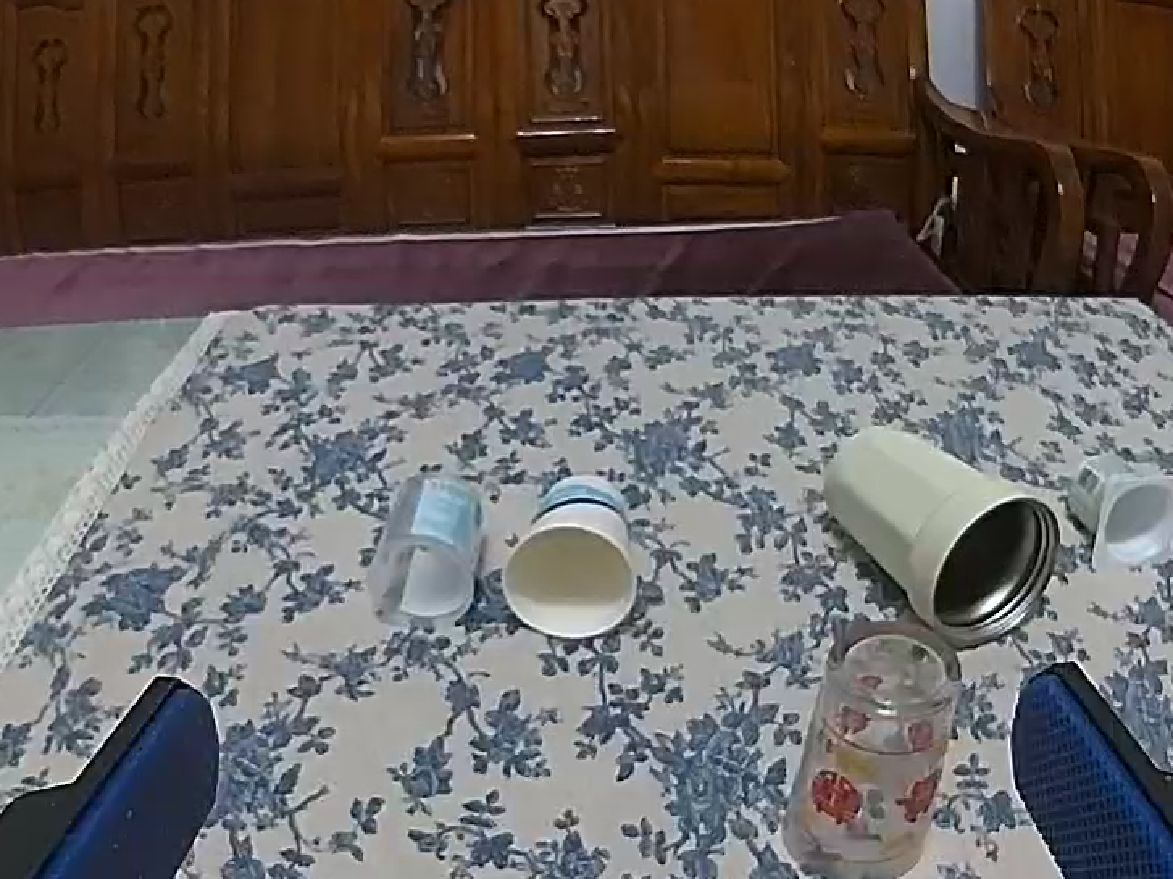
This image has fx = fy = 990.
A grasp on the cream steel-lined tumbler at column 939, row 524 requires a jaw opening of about 77 millimeters.
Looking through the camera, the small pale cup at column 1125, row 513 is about 562 millimeters away.
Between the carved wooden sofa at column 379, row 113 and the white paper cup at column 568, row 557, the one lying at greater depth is the carved wooden sofa.
